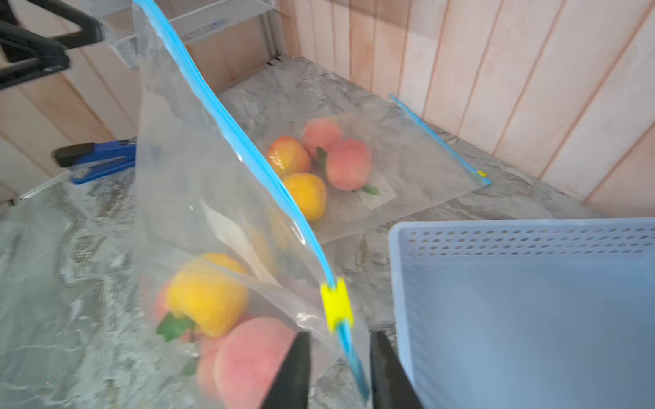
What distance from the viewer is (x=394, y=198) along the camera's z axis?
1.486 feet

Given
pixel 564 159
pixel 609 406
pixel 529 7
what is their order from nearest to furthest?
pixel 609 406 < pixel 529 7 < pixel 564 159

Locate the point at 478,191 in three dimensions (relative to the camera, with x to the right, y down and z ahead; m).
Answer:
(0.240, -0.020, 0.436)

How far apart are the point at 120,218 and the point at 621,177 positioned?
2.484ft

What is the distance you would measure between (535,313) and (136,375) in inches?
18.64

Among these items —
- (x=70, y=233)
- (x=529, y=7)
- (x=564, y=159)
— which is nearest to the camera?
(x=529, y=7)

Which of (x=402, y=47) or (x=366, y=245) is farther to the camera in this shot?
(x=402, y=47)

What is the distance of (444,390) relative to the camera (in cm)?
30.3

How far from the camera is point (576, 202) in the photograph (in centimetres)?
40.2

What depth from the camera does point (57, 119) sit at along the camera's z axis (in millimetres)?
603

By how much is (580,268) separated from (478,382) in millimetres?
192

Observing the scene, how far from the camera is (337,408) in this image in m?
0.31

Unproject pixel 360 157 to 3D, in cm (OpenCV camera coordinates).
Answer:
(5.1, -6.8, 43.4)

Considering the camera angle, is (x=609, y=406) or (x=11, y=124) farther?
(x=11, y=124)

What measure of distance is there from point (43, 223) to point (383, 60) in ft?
2.21

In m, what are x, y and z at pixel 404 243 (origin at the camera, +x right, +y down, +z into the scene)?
(0.095, 0.044, 0.349)

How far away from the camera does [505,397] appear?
29.0cm

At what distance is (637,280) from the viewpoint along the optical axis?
326 mm

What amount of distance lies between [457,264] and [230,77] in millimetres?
699

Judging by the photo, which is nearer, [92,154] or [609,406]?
[609,406]

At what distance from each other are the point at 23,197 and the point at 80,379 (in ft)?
1.31

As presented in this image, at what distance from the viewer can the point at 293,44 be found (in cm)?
76.0

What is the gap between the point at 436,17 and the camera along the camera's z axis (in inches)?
16.77
